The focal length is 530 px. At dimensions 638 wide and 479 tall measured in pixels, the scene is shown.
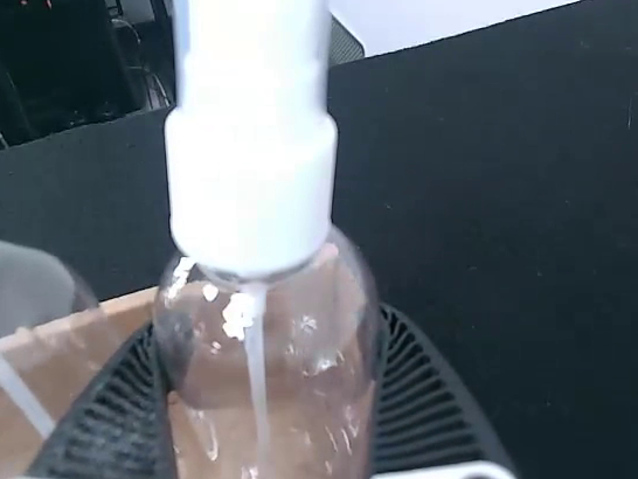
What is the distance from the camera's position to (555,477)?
154 millimetres

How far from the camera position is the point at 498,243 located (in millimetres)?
215

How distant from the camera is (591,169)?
23.9 centimetres

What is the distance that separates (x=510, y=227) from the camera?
220 millimetres

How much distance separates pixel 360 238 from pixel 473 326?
0.195 ft

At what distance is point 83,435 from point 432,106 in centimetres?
24.4

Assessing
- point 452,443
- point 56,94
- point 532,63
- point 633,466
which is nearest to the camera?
point 452,443

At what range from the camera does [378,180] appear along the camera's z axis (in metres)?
0.249

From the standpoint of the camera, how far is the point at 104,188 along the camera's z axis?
0.832 feet

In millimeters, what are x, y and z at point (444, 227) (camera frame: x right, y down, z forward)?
(53, -5, 224)

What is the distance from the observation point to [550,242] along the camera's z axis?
0.213m

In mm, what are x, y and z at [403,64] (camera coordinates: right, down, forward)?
(50, -103, 316)

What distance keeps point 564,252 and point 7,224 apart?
241 mm

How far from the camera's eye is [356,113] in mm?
289

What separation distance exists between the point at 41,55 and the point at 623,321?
4.656 feet

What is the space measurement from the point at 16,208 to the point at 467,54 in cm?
26.0

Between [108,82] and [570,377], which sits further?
[108,82]

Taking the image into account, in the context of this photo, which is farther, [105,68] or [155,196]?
[105,68]

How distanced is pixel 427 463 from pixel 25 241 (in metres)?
0.212

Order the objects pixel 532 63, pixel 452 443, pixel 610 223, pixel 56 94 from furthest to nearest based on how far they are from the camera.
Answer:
pixel 56 94
pixel 532 63
pixel 610 223
pixel 452 443

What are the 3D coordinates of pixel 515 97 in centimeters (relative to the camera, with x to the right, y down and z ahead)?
(10.4, -7.5, 28.5)

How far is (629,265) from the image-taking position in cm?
20.2

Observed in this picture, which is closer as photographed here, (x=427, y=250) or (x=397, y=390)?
(x=397, y=390)
